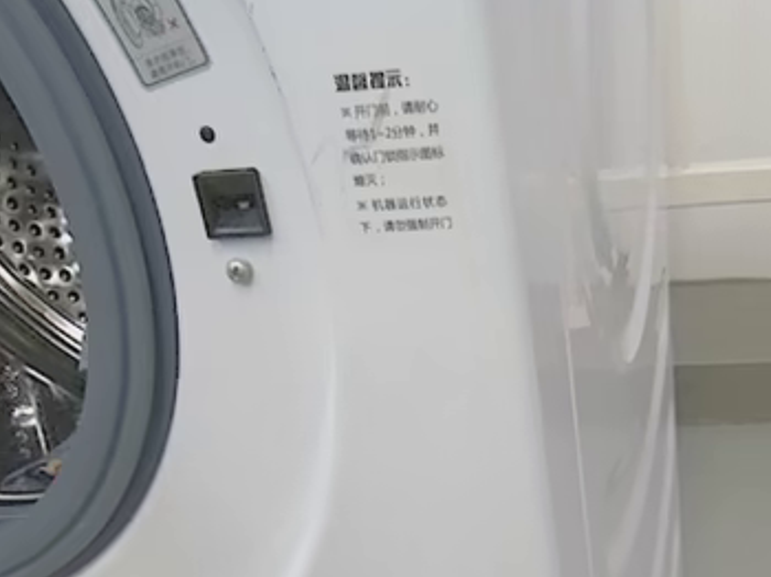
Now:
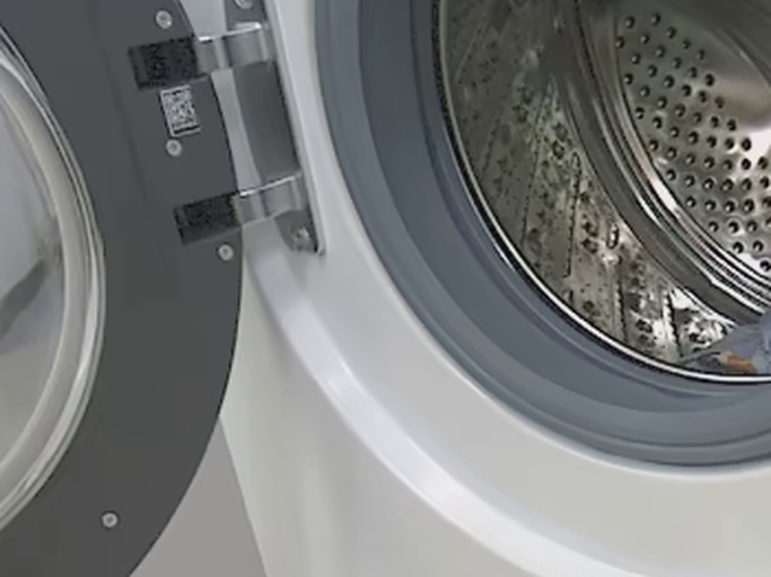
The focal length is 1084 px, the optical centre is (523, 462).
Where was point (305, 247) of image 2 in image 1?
out of view
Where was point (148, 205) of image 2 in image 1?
out of view
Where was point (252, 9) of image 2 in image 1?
out of view
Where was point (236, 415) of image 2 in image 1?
out of view
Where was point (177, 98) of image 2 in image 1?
out of view
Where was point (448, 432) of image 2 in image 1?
out of view
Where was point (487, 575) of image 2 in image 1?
out of view
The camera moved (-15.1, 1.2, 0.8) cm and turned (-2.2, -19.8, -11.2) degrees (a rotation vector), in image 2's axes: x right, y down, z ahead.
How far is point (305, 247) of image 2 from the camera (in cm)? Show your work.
In image 1: out of view, so can't triangulate
Estimated depth ≈ 57.8 cm
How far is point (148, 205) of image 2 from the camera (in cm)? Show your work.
In image 1: out of view, so can't triangulate
Estimated depth ≈ 50.2 cm
